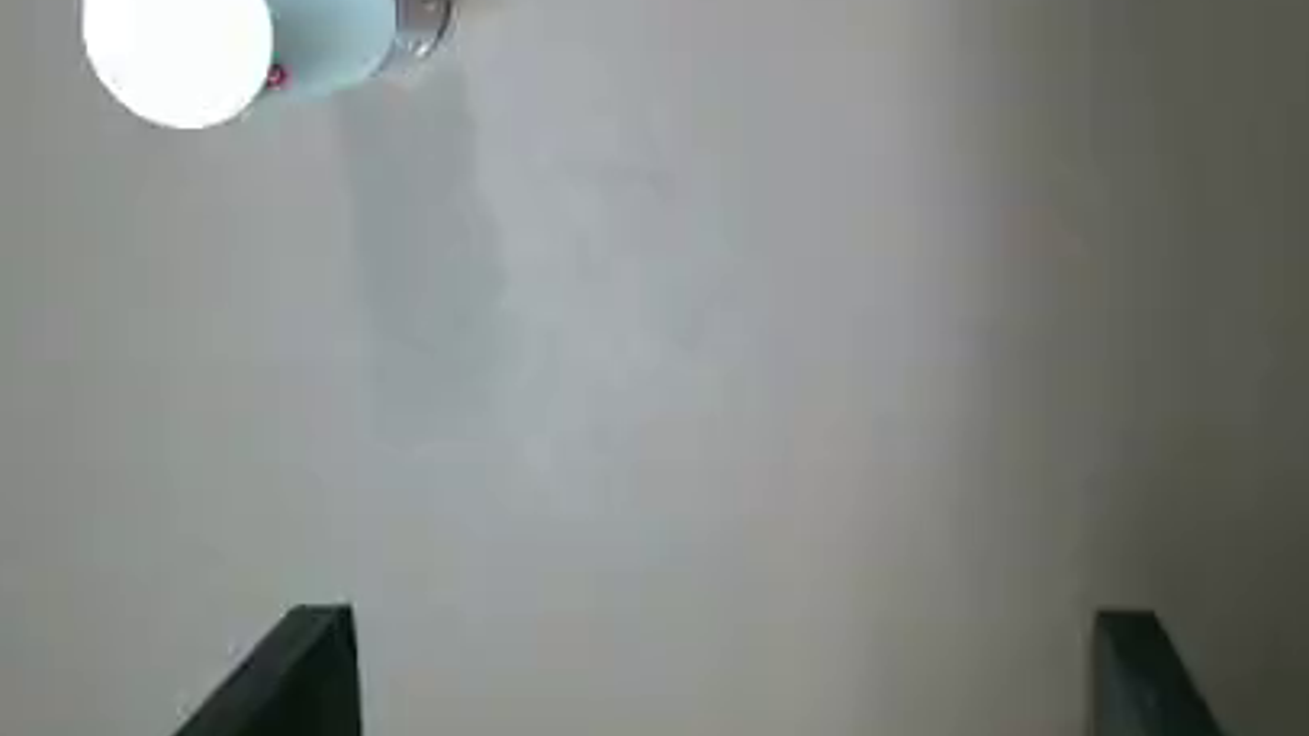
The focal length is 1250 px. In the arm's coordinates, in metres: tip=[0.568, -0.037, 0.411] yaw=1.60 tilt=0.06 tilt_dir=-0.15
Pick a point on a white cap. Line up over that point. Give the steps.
White cap: at (175, 20)
Going straight down, the gripper lands at: (807, 166)
Gap right in the image ≈ -0.189 m
Gap up in the image ≈ 0.070 m
Image right, in the arm's axes = (cos(yaw), sin(yaw)) = (cos(1.60), sin(1.60)) = (-0.029, 1.000)
Image up, in the arm's axes = (-sin(yaw), cos(yaw)) = (-1.000, -0.029)
Move = gap right × image right + gap up × image up = -0.189 × (-0.029, 1.000) + 0.070 × (-1.000, -0.029) = (-0.065, -0.191) m
Goal = tip + move = (0.568, -0.037) + (-0.065, -0.191) = (0.503, -0.228) m
Distance to move = √((-0.065)² + (-0.191)²) = 0.202 m
Lined up to begin with (within 0.02 m)? 0.202 ≥ 0.02, so no
